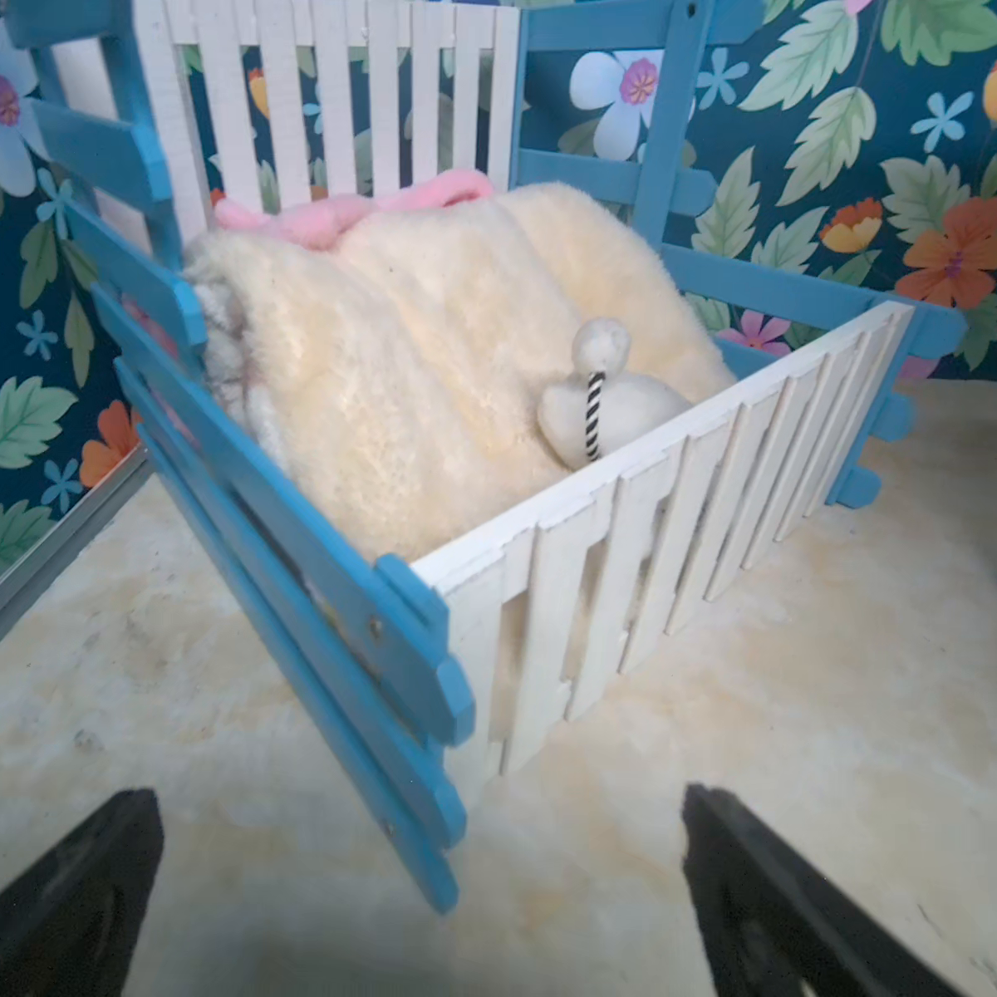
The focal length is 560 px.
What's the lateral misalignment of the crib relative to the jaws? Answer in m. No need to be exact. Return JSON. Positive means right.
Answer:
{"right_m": 0.06}
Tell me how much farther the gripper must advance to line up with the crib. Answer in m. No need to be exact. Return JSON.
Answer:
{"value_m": 0.08}
